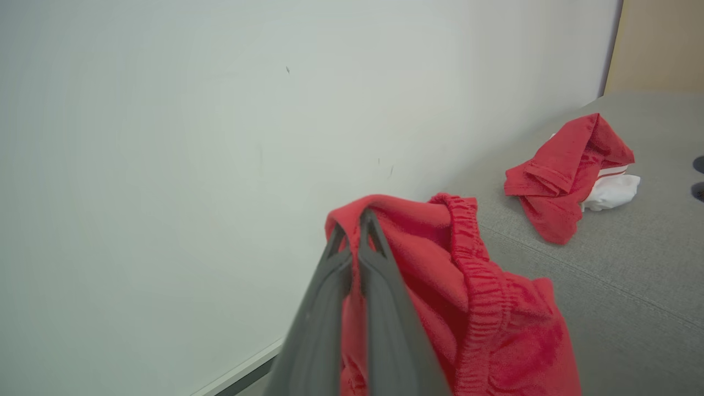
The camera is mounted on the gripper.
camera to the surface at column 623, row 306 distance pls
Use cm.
30.5 cm
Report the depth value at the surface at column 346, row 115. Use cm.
50.1 cm
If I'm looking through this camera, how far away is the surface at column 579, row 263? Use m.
0.346 m
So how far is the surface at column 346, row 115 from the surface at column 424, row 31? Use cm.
24.4 cm
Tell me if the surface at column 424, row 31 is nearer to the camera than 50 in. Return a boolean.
true
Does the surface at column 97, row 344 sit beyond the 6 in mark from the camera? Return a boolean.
true
